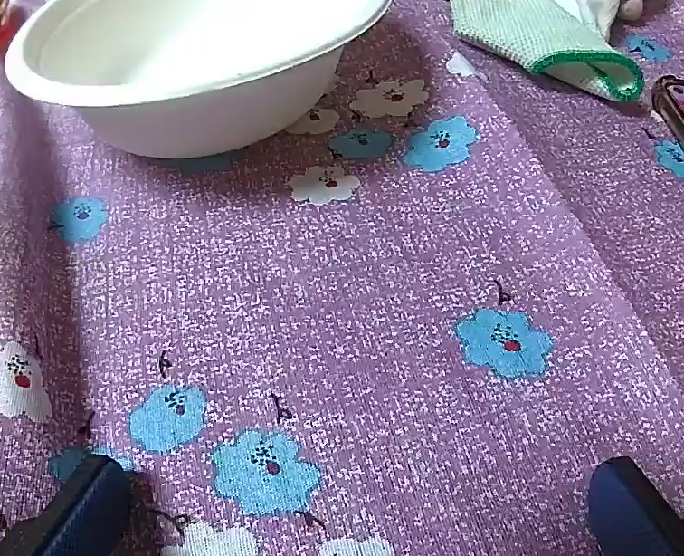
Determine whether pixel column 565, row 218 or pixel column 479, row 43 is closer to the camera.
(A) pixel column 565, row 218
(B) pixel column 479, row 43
A
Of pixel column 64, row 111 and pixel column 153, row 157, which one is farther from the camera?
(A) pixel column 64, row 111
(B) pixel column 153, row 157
A
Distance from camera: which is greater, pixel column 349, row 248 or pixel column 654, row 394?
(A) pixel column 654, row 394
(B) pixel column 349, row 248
B
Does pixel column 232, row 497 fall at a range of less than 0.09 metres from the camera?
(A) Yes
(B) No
B
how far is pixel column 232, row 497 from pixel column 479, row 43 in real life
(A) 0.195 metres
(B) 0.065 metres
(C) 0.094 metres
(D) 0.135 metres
A
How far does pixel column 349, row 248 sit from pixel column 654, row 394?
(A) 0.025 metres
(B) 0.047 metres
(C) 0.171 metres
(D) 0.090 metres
D
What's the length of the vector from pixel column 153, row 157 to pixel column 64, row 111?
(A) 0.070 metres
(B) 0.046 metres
A
